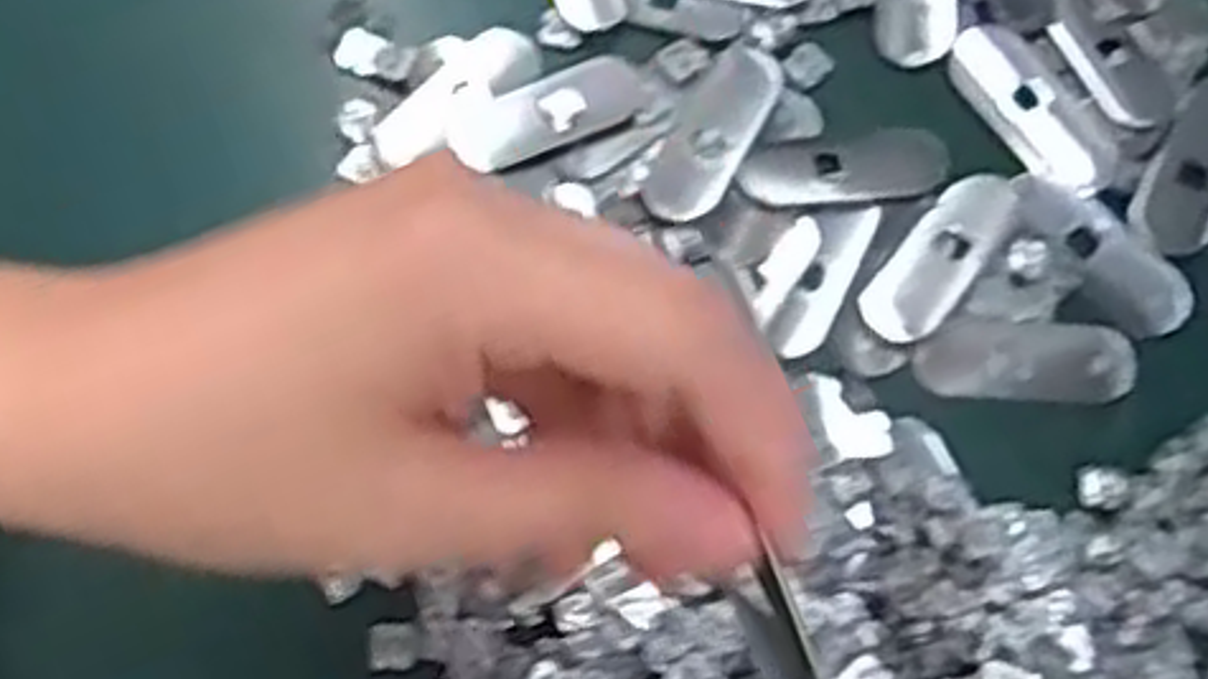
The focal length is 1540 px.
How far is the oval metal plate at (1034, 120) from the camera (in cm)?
38.5
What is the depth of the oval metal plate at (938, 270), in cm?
37.0
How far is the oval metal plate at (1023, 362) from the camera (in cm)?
36.2
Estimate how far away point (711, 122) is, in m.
0.378
